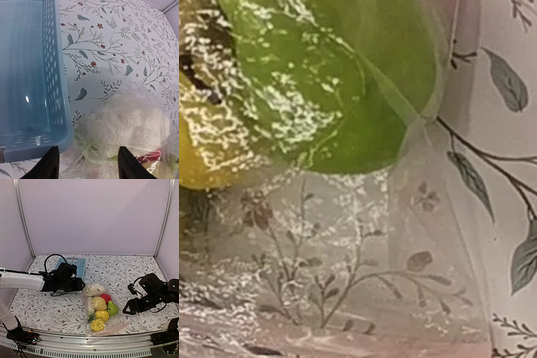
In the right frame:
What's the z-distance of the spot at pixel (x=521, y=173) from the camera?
0.182m
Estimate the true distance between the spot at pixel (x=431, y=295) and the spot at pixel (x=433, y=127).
0.067m
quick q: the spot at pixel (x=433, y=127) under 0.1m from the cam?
no
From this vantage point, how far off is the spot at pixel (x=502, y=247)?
0.187m
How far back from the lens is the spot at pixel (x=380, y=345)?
0.199m
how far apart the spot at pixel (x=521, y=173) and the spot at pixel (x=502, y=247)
0.029m
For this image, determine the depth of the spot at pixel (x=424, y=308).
0.198m
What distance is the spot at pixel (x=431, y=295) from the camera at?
0.198m
